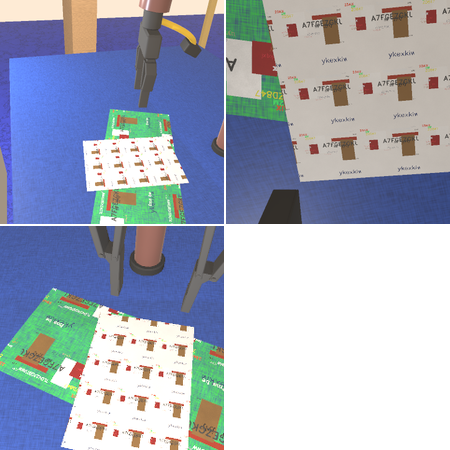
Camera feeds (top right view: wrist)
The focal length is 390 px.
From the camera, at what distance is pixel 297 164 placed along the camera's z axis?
0.432 metres

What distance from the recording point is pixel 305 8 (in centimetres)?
35.9

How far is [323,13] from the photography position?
0.359 metres

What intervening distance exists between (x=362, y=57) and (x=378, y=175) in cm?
13.6

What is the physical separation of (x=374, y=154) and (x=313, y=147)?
0.065 metres

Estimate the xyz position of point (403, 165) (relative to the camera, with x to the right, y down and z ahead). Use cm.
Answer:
(7.0, 5.8, 42.1)

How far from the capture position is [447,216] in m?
0.446

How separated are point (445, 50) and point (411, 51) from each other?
0.032 m

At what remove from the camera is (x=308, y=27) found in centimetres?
36.6

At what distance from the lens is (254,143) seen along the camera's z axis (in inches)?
16.80

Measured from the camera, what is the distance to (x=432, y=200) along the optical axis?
17.25 inches

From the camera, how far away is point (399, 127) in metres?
0.402

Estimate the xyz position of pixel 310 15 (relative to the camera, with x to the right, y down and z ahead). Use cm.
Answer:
(-2.5, -8.8, 36.1)

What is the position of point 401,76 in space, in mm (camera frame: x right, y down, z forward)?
(62, -35, 378)

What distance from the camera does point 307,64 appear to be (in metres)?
0.382
